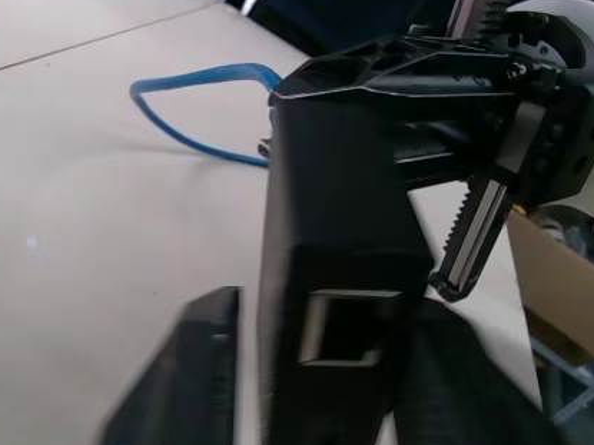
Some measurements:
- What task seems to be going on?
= Robot handling a black object
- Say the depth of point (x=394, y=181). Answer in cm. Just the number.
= 8.7
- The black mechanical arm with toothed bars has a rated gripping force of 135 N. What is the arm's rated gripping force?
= 135 N
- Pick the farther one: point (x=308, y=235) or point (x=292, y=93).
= point (x=292, y=93)
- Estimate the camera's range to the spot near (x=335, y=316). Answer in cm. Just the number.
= 7.7
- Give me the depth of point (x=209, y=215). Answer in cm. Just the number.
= 31.5
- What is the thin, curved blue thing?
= A cable
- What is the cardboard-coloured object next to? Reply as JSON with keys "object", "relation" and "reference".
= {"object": "cardboard-coloured object", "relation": "next to", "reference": "white surface"}
